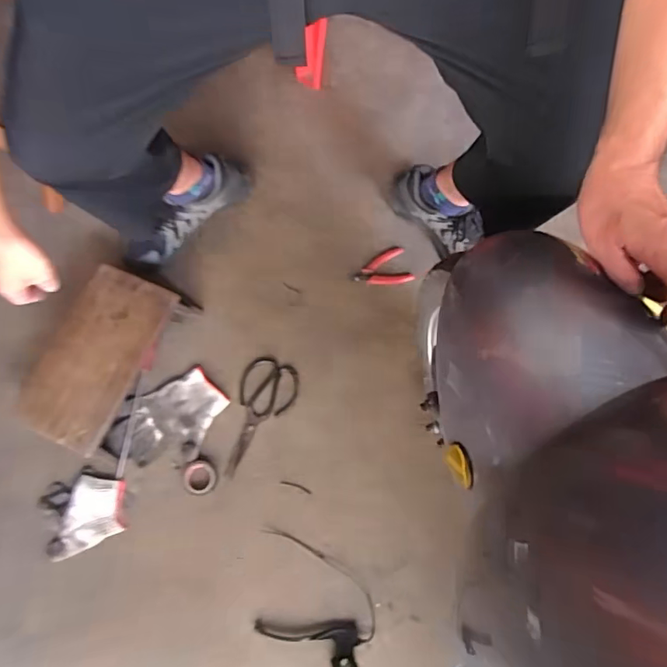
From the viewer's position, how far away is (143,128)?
1.758 ft

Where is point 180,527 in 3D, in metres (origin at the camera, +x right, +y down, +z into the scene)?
(-0.269, 0.342, 0.845)

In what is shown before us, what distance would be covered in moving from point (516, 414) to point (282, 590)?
1.926ft

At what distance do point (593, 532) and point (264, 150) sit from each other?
3.133 feet

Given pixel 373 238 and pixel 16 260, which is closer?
pixel 16 260

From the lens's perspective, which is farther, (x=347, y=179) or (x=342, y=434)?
(x=347, y=179)

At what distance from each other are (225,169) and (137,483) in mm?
594

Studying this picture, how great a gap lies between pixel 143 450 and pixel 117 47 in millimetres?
641

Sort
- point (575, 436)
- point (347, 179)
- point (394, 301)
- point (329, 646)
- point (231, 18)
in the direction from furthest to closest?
point (347, 179) > point (394, 301) > point (329, 646) > point (231, 18) > point (575, 436)

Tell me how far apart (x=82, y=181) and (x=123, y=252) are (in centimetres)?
50.0

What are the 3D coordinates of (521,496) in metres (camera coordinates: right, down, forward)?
(0.153, 0.133, 0.398)

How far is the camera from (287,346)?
3.048ft

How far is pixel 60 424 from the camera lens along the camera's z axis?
782 millimetres

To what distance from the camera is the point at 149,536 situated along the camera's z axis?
0.841 meters

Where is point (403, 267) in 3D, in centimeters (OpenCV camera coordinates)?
(13.9, -13.3, 98.6)

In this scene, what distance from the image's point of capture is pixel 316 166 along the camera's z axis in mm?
1049

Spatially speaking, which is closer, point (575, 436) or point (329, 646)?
point (575, 436)

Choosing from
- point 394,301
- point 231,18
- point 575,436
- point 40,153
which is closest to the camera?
point 575,436

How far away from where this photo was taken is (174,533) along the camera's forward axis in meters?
0.842

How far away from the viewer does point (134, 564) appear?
2.718 feet

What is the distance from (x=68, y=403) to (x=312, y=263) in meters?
0.505

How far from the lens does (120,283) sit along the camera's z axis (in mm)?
836

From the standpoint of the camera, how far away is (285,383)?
2.991ft
